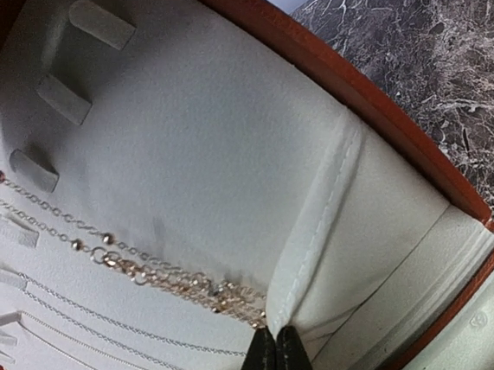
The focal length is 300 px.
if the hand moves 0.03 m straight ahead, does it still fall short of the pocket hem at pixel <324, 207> No.
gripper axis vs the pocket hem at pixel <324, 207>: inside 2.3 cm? No.
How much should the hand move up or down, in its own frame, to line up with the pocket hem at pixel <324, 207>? Up by 0.043 m.
